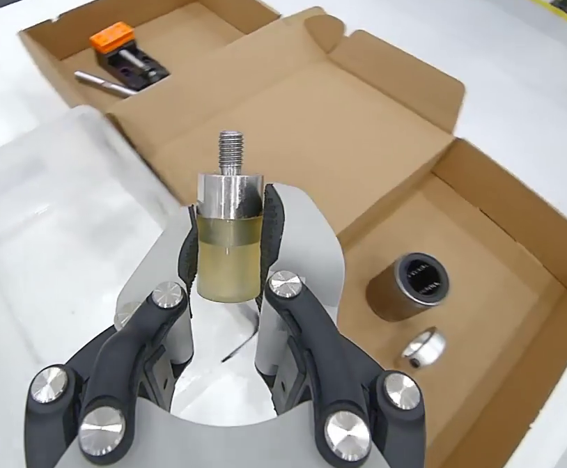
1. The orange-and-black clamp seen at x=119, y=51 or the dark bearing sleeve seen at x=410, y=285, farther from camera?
the orange-and-black clamp
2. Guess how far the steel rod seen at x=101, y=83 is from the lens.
approx. 43.9 cm
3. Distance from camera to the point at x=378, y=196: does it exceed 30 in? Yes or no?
no
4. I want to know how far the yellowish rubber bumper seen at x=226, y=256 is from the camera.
approx. 11.8 cm
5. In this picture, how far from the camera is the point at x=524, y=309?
approx. 40.1 cm
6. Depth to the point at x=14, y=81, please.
approx. 44.1 cm
